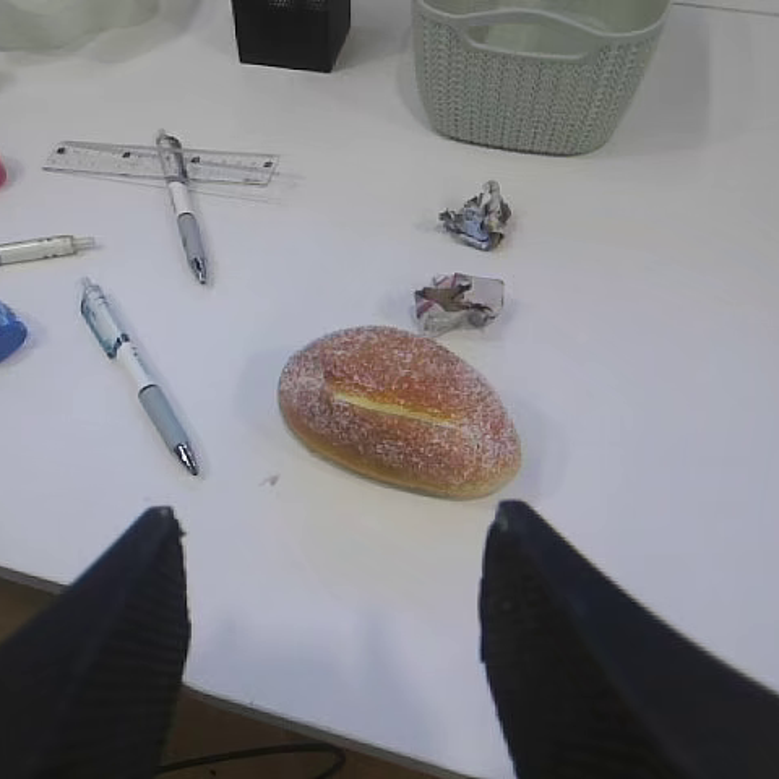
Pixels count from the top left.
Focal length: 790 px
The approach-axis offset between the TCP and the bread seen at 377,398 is 20.0cm.
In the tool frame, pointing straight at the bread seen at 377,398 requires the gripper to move down.
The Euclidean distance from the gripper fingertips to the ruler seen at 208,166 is 43.9cm.
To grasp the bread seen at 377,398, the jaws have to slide right.
